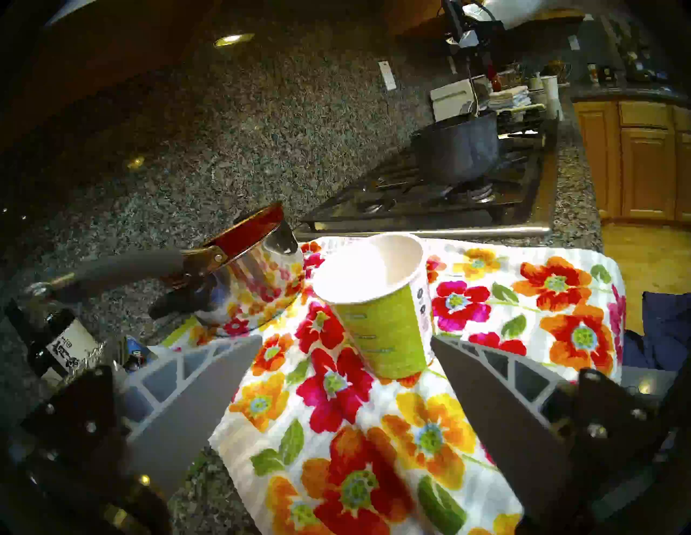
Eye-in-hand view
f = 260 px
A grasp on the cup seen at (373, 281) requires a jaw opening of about 66mm.
